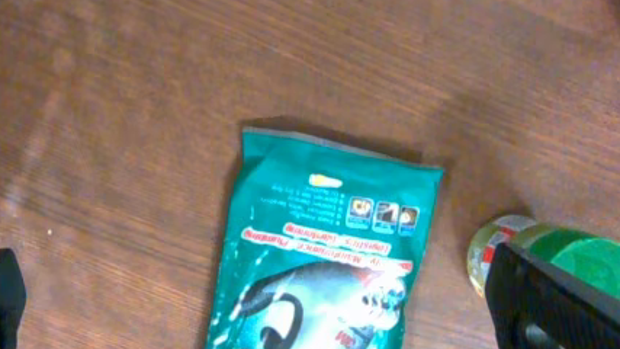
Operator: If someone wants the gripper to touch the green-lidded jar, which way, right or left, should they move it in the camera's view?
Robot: right
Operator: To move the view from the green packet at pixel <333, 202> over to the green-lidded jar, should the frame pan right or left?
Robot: right
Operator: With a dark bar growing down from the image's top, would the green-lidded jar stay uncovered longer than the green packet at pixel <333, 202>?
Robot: yes
